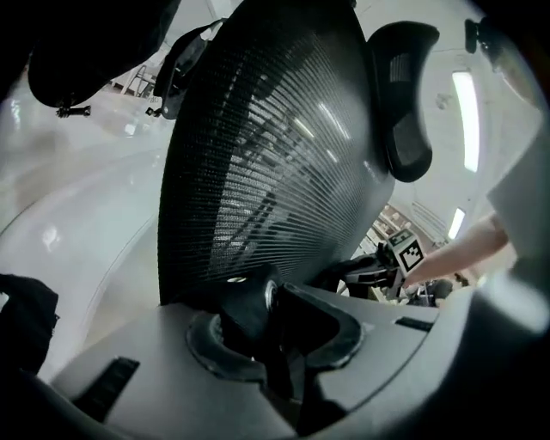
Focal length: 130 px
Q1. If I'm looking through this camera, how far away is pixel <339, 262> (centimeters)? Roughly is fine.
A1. About 31 centimeters from the camera.

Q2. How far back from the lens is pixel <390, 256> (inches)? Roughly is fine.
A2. Pixel <390, 256> sits about 9 inches away.

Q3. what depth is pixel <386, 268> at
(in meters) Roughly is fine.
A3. I'd estimate 0.21 meters.

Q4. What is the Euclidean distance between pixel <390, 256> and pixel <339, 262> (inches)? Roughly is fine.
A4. About 5 inches, straight-line.

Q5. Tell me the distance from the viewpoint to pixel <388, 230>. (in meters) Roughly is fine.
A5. It's about 3.49 meters away.

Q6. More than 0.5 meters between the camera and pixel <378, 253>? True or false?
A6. False

